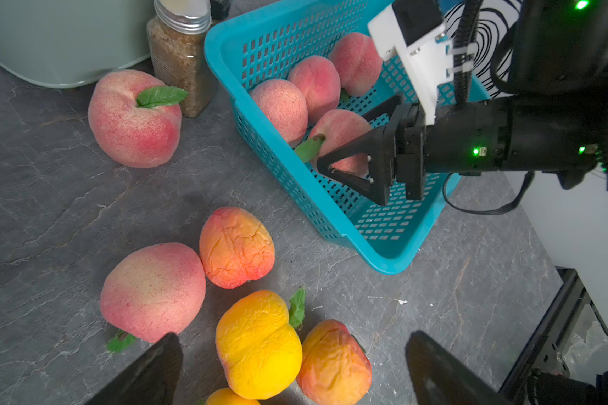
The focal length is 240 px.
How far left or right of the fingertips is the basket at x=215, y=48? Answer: 2.6 inches to the left
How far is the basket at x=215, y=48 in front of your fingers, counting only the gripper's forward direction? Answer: 6.8 inches
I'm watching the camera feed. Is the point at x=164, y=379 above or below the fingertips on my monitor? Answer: below
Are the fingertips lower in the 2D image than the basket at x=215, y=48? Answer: yes
